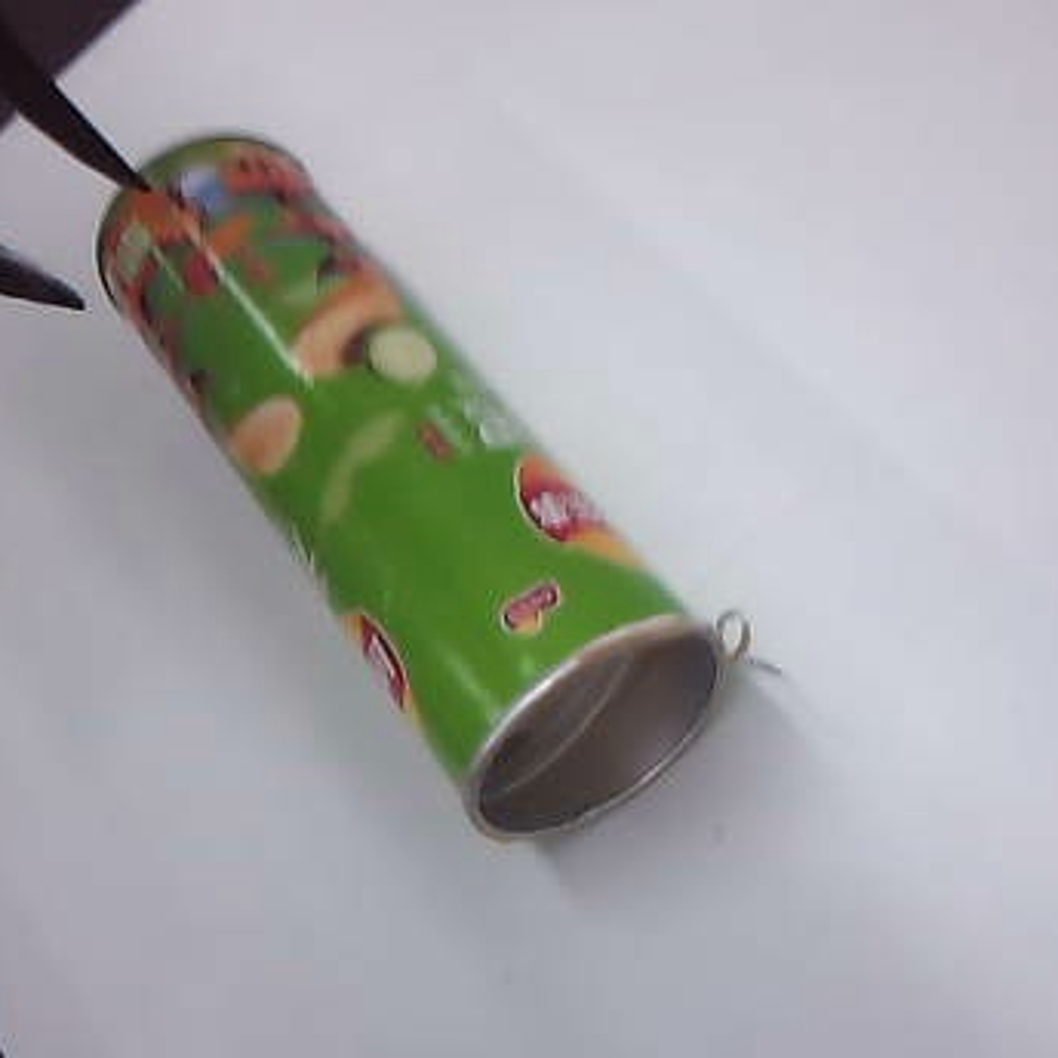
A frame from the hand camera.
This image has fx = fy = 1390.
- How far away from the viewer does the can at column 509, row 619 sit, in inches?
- 11.8 in.
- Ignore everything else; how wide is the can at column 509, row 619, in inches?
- 2.5 in.
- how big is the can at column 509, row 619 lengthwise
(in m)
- 0.219 m.
